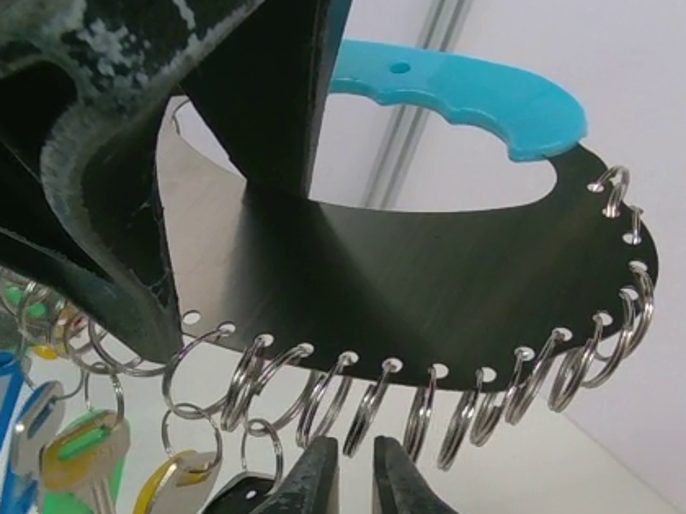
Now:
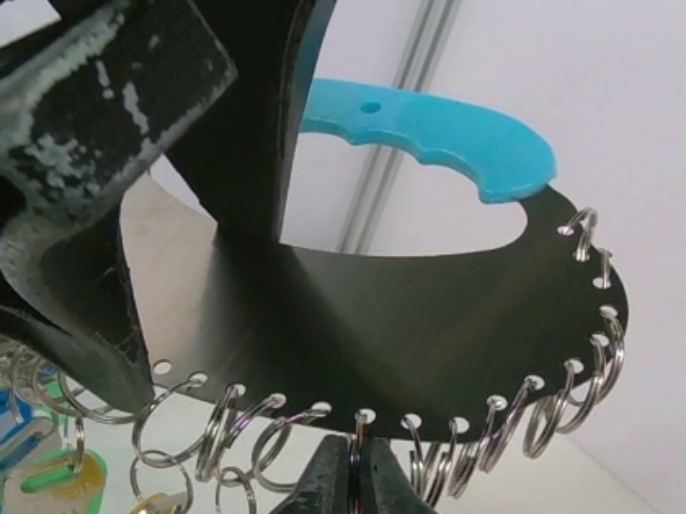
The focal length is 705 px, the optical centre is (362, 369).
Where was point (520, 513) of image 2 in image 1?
[531, 503]
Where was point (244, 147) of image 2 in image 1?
[264, 102]
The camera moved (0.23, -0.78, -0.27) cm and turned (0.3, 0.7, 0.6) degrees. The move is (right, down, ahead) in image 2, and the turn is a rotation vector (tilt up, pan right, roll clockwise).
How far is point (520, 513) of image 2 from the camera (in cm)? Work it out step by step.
Same point in image 1: (531, 503)
Lens distortion: small
With the camera's turn undone = (531, 503) rotated by (-0.3, -0.7, -0.6) degrees = (523, 505)
Shift in y = 505 − 513 = -8 px, too small to triangulate
Depth ≈ 58.9 cm
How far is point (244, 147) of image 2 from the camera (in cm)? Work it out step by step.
Same point in image 1: (264, 102)
Lens distortion: small
With the camera's turn undone = (264, 102) rotated by (-0.3, -0.7, -0.6) degrees = (253, 107)
Shift in y = 107 − 147 = -40 px
Pixels from centre = 107 − 369 = -262 px
Depth = (focal length × move down − pixels from centre × move ahead) / shift = (705 × (-0.78) − (-262) × (-0.27)) / (-40) = (-549.9 − 70.74) / (-40) = -620.64 / (-40) = 15.5 cm
